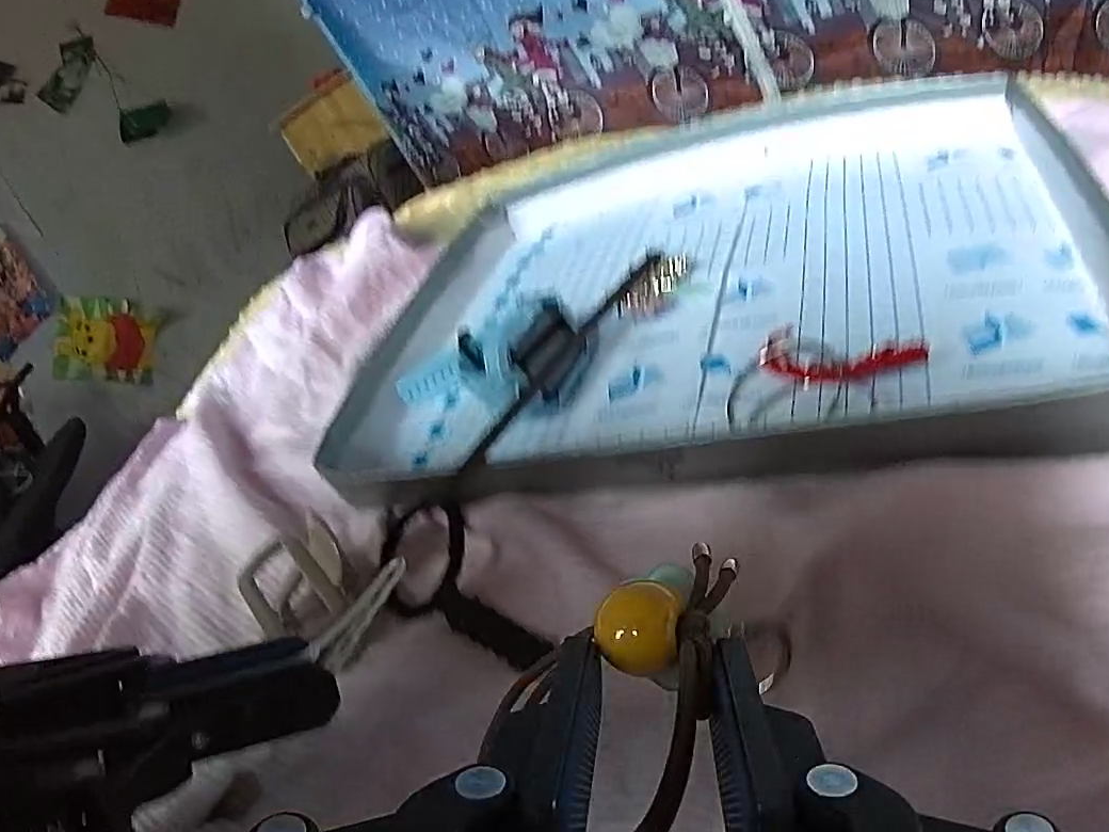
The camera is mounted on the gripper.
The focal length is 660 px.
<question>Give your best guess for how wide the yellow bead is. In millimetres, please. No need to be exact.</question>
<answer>My estimate is 15 millimetres.</answer>
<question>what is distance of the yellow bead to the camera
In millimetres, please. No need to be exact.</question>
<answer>114 millimetres or so.</answer>
